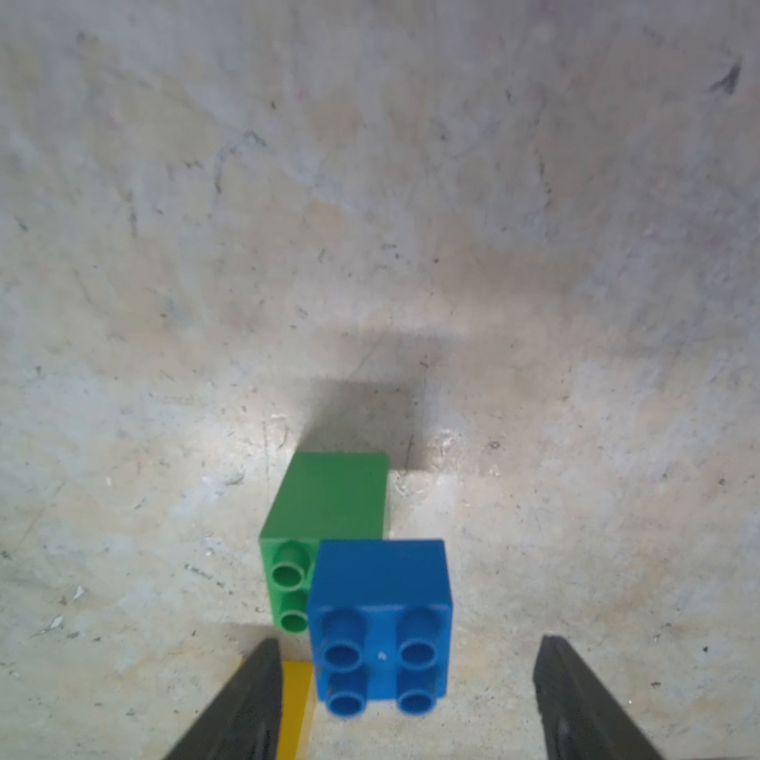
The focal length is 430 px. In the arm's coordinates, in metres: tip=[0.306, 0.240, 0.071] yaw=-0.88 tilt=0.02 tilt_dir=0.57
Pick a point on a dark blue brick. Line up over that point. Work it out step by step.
Dark blue brick: pixel (380, 624)
Spot straight below the gripper: (419, 646)
Offset right in the picture ≈ -0.009 m
Offset up in the picture ≈ 0.003 m
Picture right, in the arm's axes = (cos(yaw), sin(yaw)) = (cos(-0.88), sin(-0.88)) = (0.637, -0.771)
Picture up, in the arm's axes = (-sin(yaw), cos(yaw)) = (0.771, 0.637)
Move = offset right × picture right + offset up × picture up = -0.009 × (0.637, -0.771) + 0.003 × (0.771, 0.637) = (-0.003, 0.009) m
Goal = tip + move = (0.306, 0.240) + (-0.003, 0.009) = (0.303, 0.249) m
Length of the move = √((-0.003)² + 0.009²) = 0.009 m
Lined up already (within 0.02 m)? 0.009 < 0.02, so yes
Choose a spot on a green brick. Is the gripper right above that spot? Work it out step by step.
Green brick: pixel (327, 507)
Spot straight below the gripper: (419, 646)
Offset right in the picture ≈ -0.027 m
Offset up in the picture ≈ 0.010 m
Picture right, in the arm's axes = (cos(yaw), sin(yaw)) = (cos(-0.88), sin(-0.88)) = (0.637, -0.771)
Picture up, in the arm's axes = (-sin(yaw), cos(yaw)) = (0.771, 0.637)
Move = offset right × picture right + offset up × picture up = -0.027 × (0.637, -0.771) + 0.010 × (0.771, 0.637) = (-0.009, 0.027) m
Goal = tip + move = (0.306, 0.240) + (-0.009, 0.027) = (0.297, 0.267) m
Length of the move = √((-0.009)² + 0.027²) = 0.028 m
Lined up (within 0.02 m)? 0.028 ≥ 0.02, so no
